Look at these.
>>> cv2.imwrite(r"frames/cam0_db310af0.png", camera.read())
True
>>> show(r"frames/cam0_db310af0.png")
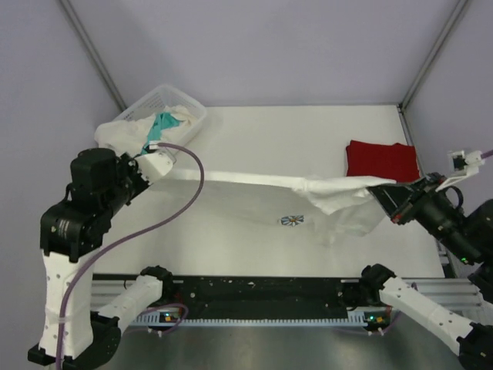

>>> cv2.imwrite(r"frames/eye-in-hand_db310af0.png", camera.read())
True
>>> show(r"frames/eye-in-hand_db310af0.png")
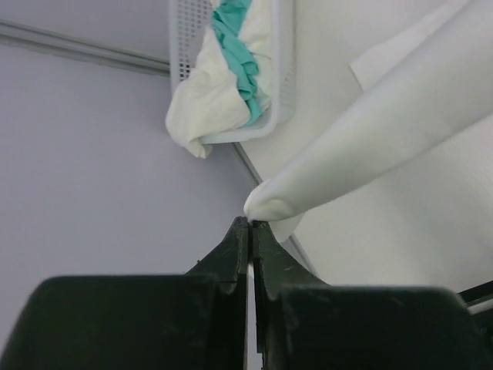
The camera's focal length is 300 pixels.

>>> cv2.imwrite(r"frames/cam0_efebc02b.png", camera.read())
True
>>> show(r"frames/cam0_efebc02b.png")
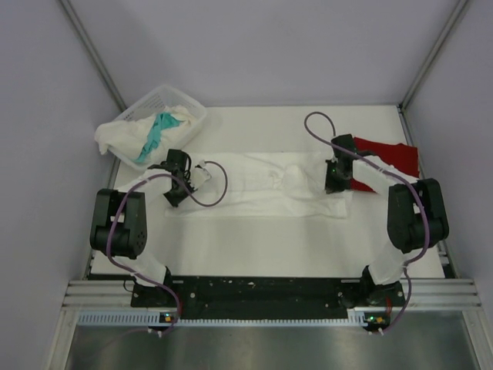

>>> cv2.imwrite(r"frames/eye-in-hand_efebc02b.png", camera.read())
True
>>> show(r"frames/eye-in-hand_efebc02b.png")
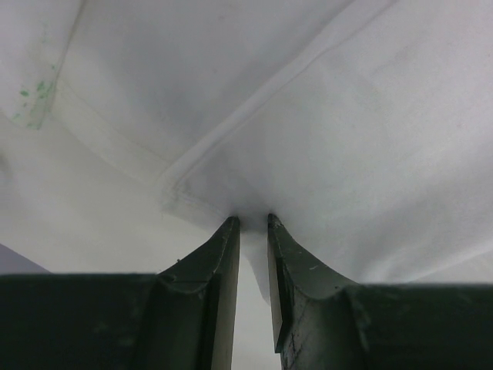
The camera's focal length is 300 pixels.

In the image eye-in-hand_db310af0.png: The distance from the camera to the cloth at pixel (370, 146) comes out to 10 centimeters.
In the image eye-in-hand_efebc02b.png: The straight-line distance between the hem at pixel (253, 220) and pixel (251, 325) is 13 centimeters.
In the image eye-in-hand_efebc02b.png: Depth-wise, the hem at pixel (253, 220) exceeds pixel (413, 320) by 12 centimeters.
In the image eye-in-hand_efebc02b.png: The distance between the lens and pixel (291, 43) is 9 centimeters.
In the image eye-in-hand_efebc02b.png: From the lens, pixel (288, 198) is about 13 centimeters away.
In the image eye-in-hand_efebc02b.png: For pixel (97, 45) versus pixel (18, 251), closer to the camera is pixel (97, 45).
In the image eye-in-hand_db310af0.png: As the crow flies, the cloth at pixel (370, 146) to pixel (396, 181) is 38 centimeters.
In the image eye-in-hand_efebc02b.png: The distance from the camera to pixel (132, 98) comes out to 12 centimeters.
